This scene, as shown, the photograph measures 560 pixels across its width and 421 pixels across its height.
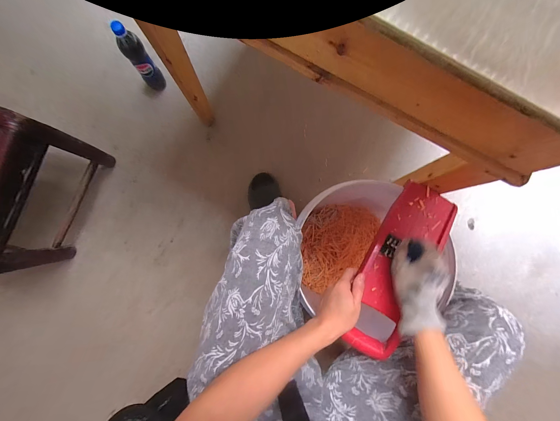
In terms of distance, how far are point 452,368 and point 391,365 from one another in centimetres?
10.9

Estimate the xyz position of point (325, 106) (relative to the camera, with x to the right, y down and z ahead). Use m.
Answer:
(0.148, -0.335, 0.763)

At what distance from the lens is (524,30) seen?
0.491 feet

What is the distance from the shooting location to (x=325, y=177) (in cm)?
79.9

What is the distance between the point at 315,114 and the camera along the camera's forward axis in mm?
781

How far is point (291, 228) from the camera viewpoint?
364mm

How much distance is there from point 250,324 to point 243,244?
0.114 m

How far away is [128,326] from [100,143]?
591mm

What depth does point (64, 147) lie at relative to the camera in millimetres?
573

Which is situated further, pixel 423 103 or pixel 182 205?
pixel 182 205

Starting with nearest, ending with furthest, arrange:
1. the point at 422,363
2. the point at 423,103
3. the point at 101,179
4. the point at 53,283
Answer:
the point at 423,103, the point at 422,363, the point at 101,179, the point at 53,283

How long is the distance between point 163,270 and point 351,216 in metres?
0.597

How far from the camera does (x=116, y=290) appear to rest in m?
0.758

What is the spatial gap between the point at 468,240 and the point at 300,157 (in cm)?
62.4

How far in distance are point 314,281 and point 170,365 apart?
51.2 cm

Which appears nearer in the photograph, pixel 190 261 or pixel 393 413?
pixel 393 413

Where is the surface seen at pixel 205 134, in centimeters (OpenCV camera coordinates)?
(-24.6, -25.1, 77.9)

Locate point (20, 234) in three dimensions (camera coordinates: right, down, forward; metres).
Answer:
(-0.643, 0.059, 0.586)

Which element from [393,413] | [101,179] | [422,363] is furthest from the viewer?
[101,179]

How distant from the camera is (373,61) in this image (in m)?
0.258

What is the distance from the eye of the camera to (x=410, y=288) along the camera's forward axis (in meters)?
0.353

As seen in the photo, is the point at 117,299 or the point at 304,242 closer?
the point at 304,242

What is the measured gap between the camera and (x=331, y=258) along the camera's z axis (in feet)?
2.138
